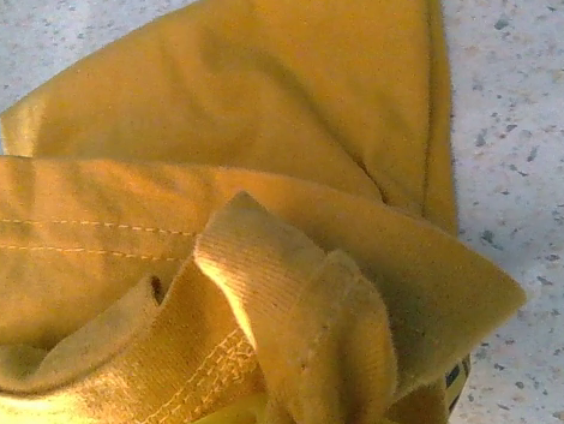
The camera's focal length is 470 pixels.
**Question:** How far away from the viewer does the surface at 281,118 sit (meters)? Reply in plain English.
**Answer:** Looking through the camera, the surface at 281,118 is about 0.177 meters away.

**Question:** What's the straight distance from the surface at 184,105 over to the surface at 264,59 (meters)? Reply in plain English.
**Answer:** Between the surface at 184,105 and the surface at 264,59, the distance is 0.038 meters.

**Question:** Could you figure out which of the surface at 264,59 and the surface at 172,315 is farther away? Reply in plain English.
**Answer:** In terms of distance to the camera, between the surface at 264,59 and the surface at 172,315 the larger belongs to the surface at 264,59.

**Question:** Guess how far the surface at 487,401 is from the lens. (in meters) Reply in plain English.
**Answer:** The camera is separated from the surface at 487,401 by 0.145 meters.

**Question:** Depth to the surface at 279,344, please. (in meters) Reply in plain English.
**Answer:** Measured from the camera, the surface at 279,344 is 0.064 meters away.

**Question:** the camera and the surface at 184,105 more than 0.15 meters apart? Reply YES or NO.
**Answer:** YES

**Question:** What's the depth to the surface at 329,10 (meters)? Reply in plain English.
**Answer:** Relative to the camera, the surface at 329,10 sits at a depth of 0.175 meters.

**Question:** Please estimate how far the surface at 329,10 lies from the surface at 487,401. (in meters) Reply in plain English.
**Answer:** Between the surface at 329,10 and the surface at 487,401, the distance is 0.145 meters.

